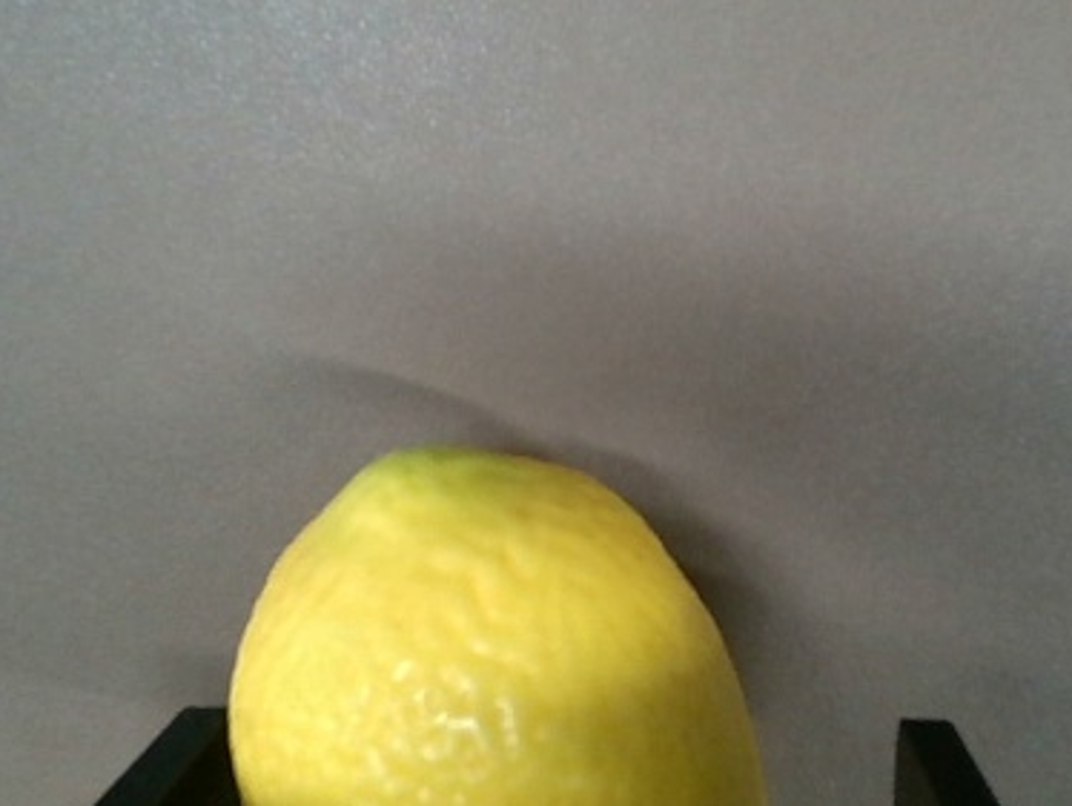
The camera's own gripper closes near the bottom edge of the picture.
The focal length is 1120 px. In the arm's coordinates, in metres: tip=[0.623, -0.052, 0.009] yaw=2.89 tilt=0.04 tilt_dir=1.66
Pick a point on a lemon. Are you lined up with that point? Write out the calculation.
Lemon: pixel (497, 735)
Spot straight below the gripper: (569, 771)
Offset right in the image ~ -0.005 m
Offset up in the image ~ 0.026 m
Image right, in the arm's axes = (cos(yaw), sin(yaw)) = (cos(2.89), sin(2.89)) = (-0.969, 0.249)
Image up, in the arm's axes = (-sin(yaw), cos(yaw)) = (-0.249, -0.969)
Move = offset right * image right + offset up * image up = -0.005 * (-0.969, 0.249) + 0.026 * (-0.249, -0.969) = (-0.002, -0.026) m
New position = tip + move = (0.623, -0.052) + (-0.002, -0.026) = (0.621, -0.078) m
Distance to move = sqrt((-0.002)**2 + (-0.026)**2) = 0.026 m
Lined up (within 0.02 m)? 0.026 >= 0.02, so no
